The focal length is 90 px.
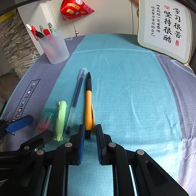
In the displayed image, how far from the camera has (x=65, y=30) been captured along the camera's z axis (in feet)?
1.694

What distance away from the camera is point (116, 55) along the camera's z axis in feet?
0.735

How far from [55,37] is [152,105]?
265 millimetres

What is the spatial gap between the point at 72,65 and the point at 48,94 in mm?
98

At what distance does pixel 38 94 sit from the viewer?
0.603 ft

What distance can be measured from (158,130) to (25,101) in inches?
10.99

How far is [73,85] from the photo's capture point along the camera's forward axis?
18.2 centimetres

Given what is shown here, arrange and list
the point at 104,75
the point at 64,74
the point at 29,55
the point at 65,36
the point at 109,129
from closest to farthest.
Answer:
1. the point at 109,129
2. the point at 104,75
3. the point at 64,74
4. the point at 65,36
5. the point at 29,55

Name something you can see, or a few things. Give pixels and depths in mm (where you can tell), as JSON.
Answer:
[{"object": "green-to-pink eraser", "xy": [45, 122], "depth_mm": 129}, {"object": "clear blue gel pen", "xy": [76, 98]}, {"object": "framed calligraphy board", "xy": [165, 30]}, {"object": "frosted pen cup", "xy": [54, 46], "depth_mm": 204}, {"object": "light green whale-shaped pen", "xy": [61, 119], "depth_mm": 130}, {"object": "black grip", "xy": [89, 85], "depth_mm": 166}]

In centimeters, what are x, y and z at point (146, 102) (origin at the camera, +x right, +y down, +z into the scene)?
(8.0, 0.6, 13.9)

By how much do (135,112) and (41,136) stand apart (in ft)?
0.450

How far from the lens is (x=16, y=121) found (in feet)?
0.361

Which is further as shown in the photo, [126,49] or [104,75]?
[126,49]

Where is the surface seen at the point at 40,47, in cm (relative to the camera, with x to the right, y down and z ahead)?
(-47.3, -44.1, 59.4)

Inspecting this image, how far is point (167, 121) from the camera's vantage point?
114mm

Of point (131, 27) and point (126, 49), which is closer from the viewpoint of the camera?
point (126, 49)

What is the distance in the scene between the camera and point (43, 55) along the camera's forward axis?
0.308m

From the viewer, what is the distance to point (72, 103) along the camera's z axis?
0.516 feet
